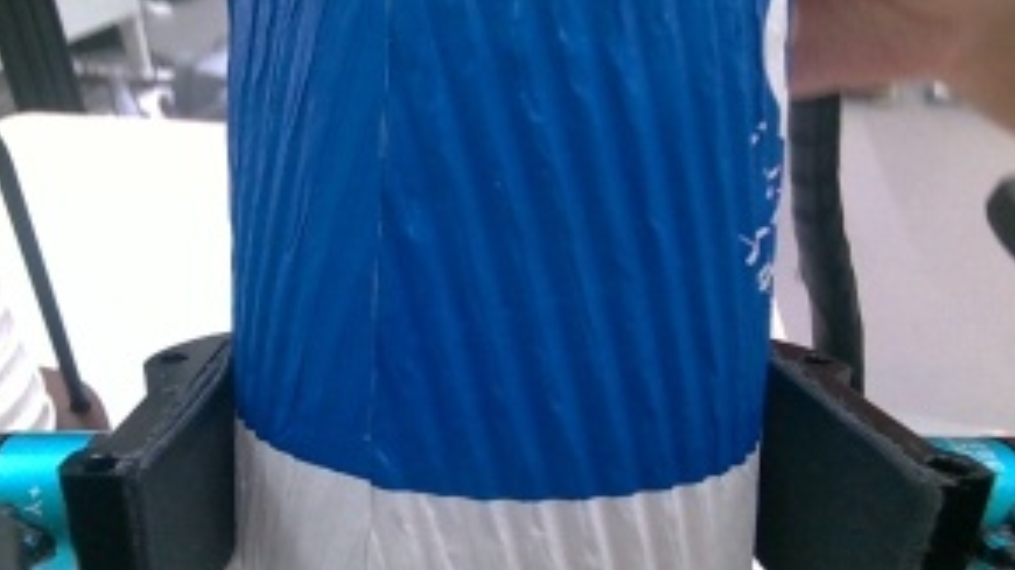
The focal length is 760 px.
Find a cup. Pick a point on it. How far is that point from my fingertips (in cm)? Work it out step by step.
Where the fingertips would meet: at (481, 427), depth ≈ 11.4 cm
Cup: at (498, 309), depth ≈ 6.9 cm
Ahead = object depth − fingertip depth = 6.9 − 11.4 = -4.5 cm
Right of the fingertips ≈ -0.2 cm
Down from the fingertips ≈ -1.4 cm
Total distance = √(ahead² + right² + down²) = √((-4.5)² + (-0.2)² + (-1.4)²) = 4.7 cm
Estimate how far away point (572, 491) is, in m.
0.072
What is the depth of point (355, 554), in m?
0.076
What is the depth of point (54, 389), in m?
0.307
